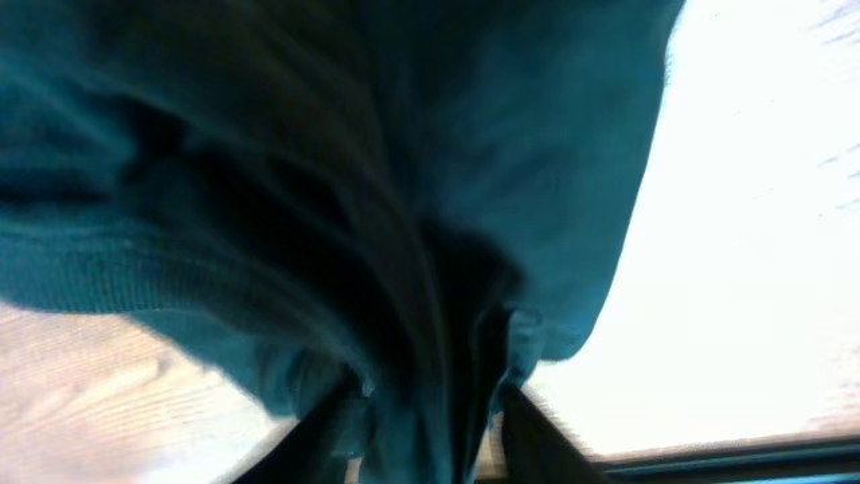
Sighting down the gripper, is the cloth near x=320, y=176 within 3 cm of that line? No
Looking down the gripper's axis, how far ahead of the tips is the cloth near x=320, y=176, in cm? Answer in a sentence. The gripper's remaining advance to be level with the cloth near x=320, y=176 is 5.2 cm.
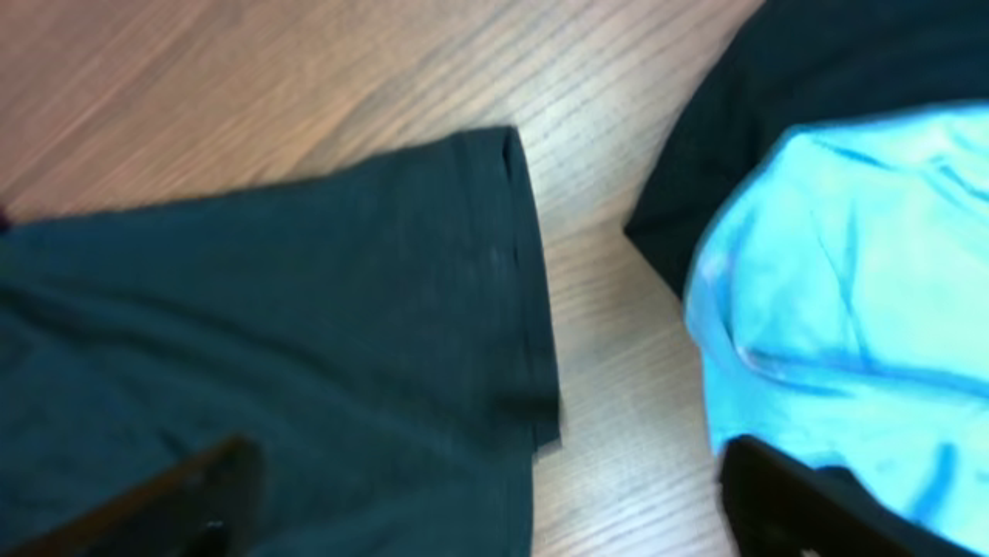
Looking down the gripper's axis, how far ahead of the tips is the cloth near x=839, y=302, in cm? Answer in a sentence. The gripper's remaining advance to be level with the cloth near x=839, y=302 is 14.9 cm.
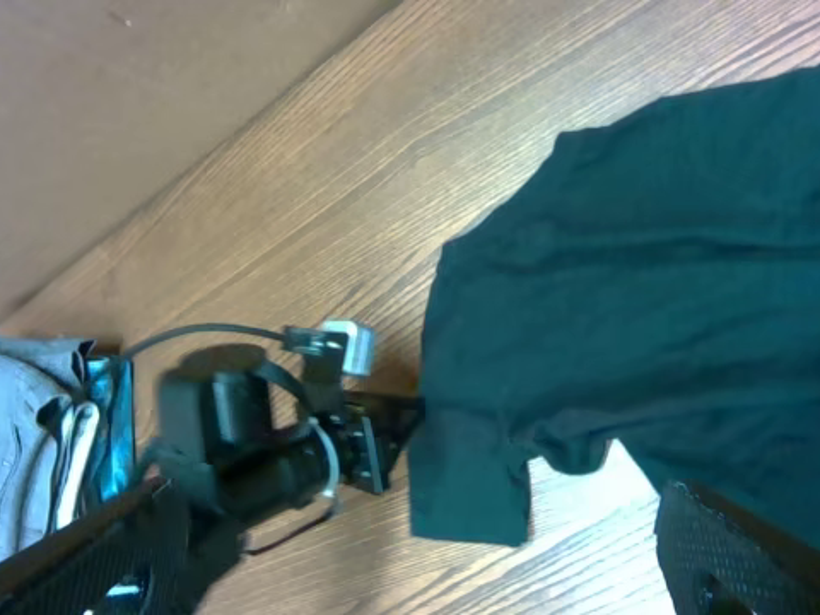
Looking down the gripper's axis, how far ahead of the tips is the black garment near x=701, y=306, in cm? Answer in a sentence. The gripper's remaining advance to be level with the black garment near x=701, y=306 is 31.2 cm.
